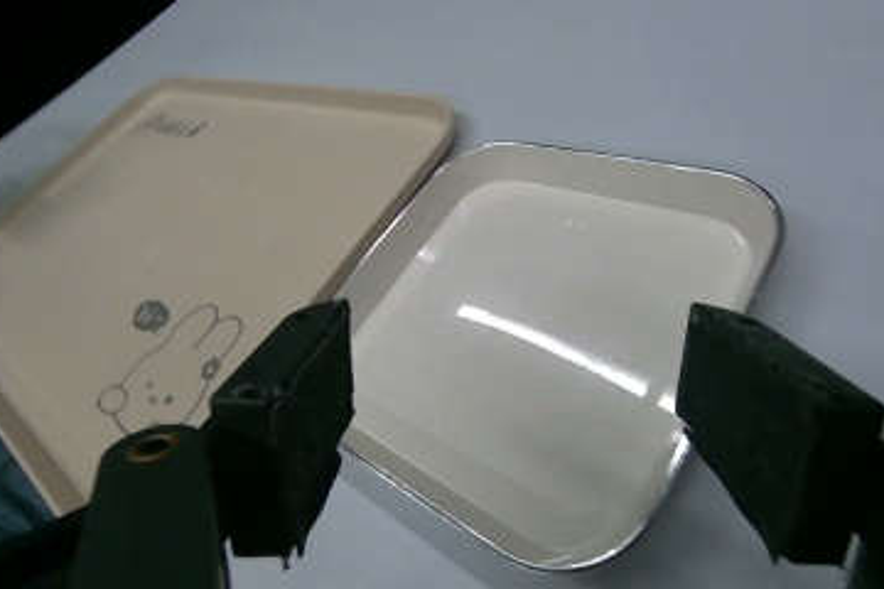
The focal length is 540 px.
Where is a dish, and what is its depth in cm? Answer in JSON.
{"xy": [558, 305], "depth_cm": 20.5}
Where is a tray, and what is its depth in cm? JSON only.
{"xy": [190, 231], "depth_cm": 33.4}
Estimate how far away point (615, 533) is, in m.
0.151
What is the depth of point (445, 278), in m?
0.234
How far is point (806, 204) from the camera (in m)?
0.192
